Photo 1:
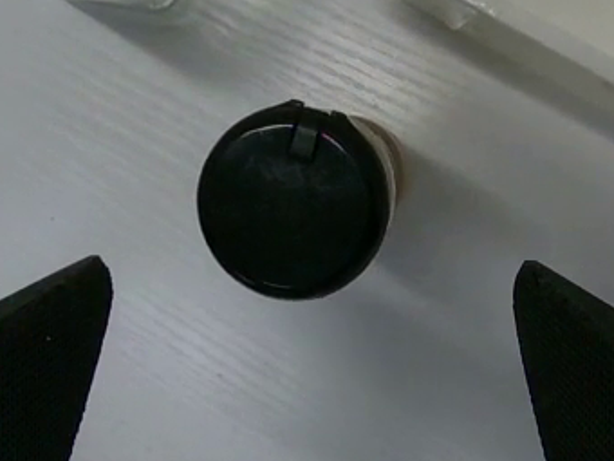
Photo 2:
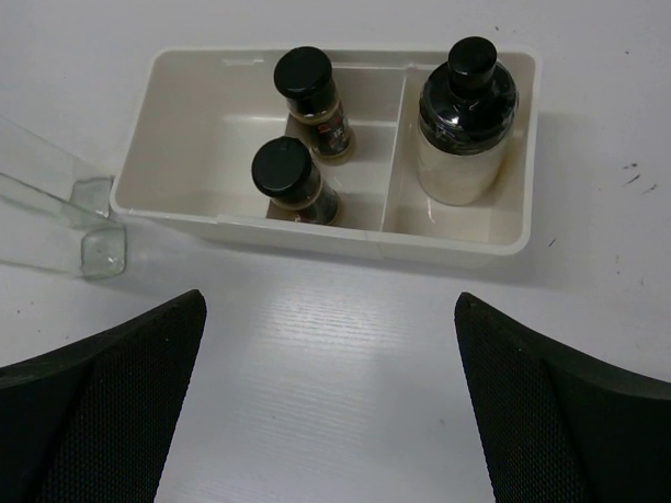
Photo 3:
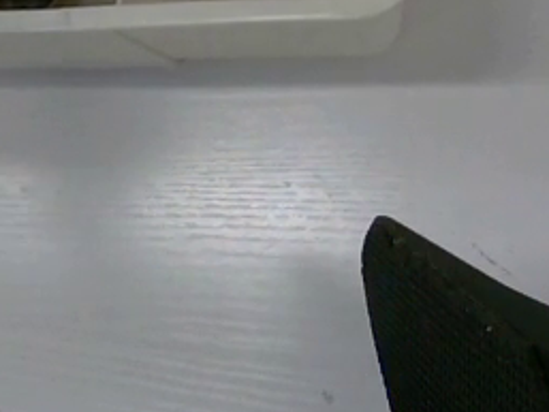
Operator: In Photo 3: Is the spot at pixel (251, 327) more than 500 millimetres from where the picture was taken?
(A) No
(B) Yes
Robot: A
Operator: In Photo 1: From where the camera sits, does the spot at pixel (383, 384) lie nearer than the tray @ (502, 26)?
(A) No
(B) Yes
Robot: A
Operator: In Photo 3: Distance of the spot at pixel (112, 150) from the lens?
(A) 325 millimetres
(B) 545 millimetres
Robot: A
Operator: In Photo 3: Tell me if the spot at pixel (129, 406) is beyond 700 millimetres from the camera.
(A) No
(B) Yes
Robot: A
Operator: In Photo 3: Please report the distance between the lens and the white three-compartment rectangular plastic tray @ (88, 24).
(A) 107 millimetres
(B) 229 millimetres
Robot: B
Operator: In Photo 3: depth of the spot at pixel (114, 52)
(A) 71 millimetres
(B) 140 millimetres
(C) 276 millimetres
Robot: C
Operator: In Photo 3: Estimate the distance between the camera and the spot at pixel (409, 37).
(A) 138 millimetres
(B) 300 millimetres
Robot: B
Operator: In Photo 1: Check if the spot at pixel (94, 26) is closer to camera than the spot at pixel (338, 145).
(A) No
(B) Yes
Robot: A
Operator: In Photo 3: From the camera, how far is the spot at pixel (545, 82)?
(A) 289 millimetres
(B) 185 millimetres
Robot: A
